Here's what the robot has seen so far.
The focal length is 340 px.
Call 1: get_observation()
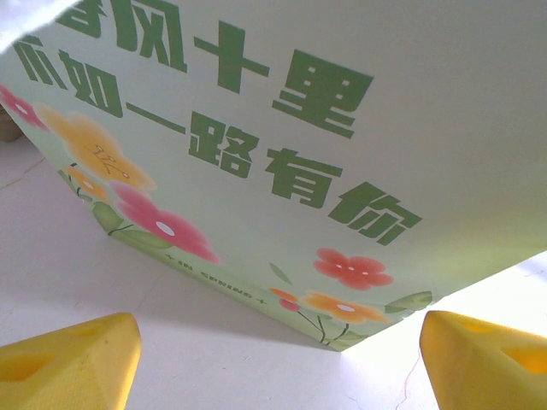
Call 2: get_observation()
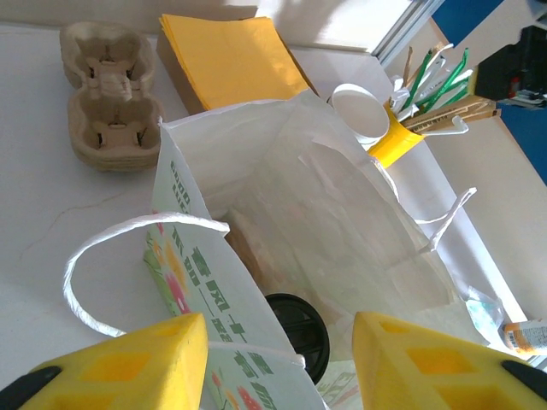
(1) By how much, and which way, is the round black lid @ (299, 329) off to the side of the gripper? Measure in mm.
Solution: 20 right
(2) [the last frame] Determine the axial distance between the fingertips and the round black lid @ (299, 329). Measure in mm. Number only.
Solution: 156
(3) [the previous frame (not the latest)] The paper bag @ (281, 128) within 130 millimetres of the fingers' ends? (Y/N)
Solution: Y
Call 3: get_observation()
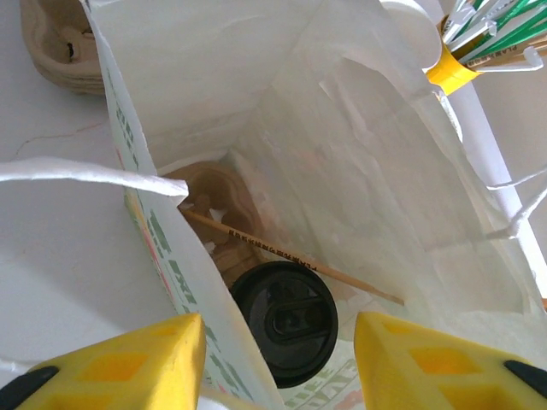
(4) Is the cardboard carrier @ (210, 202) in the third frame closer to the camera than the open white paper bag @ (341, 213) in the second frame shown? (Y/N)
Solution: N
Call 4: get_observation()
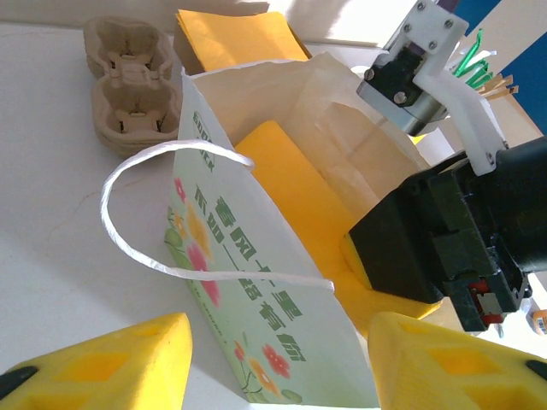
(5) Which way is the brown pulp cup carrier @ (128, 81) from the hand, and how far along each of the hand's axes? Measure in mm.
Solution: 185 left, 30 up, 371 forward
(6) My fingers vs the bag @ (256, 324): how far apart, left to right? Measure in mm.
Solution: 16 left
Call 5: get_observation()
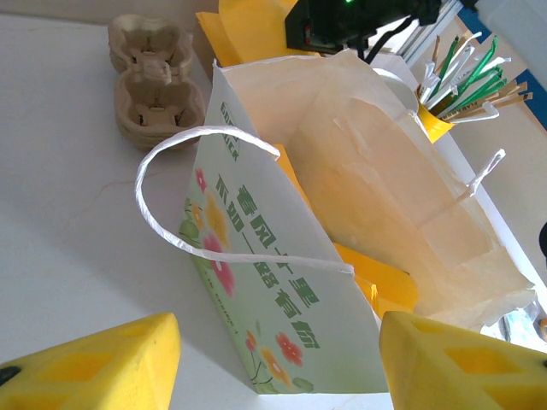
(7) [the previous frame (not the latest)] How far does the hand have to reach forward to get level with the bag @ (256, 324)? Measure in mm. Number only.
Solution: 115
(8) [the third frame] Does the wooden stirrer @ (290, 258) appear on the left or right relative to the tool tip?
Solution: right
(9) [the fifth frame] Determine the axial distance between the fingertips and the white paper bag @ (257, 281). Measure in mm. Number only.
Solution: 134
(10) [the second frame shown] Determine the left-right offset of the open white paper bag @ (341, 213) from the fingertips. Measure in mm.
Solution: 52 right
